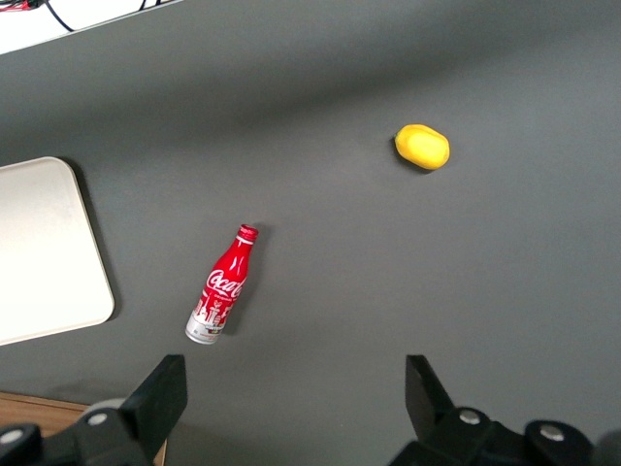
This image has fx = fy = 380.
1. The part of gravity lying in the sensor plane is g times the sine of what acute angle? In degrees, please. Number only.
8
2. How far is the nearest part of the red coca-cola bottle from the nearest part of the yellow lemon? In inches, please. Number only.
9.2
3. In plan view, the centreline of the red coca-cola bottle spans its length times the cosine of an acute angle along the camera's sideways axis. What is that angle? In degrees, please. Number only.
64
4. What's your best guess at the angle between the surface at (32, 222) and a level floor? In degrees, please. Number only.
0
